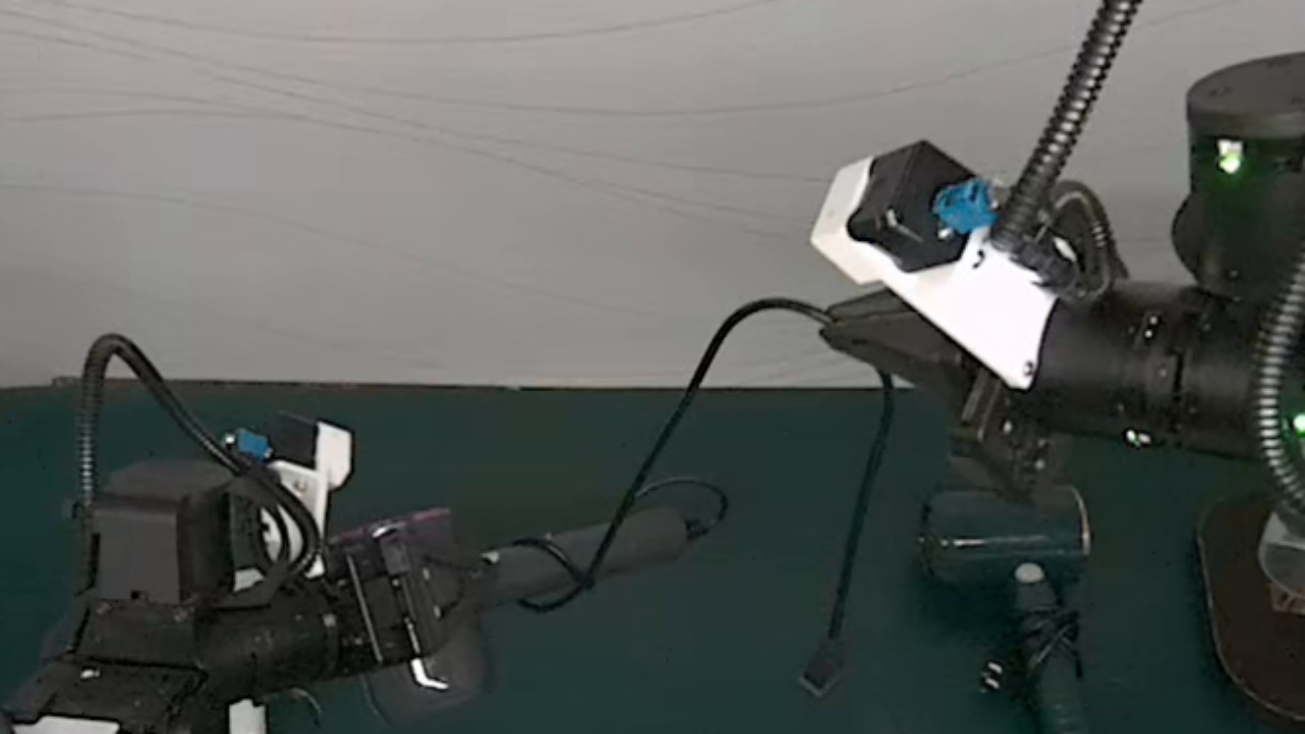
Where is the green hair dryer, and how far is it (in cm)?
(1082, 733), 99.1 cm
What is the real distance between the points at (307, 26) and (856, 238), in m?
0.676
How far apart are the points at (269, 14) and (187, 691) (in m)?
0.580
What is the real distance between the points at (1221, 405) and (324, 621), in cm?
46.1
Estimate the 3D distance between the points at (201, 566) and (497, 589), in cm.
20.6
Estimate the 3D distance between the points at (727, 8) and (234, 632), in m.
0.561
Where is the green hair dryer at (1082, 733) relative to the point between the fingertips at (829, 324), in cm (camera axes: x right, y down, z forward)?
23.7, 22.4, 40.6
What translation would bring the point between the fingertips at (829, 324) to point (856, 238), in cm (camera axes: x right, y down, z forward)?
-1.0, -1.1, -12.0
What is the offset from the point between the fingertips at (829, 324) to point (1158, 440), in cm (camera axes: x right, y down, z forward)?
9.4, 5.4, -10.6
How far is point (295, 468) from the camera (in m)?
0.777
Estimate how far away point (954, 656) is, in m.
1.046
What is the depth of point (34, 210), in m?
1.137
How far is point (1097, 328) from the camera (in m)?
0.481
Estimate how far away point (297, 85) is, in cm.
103.8
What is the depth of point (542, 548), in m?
0.872
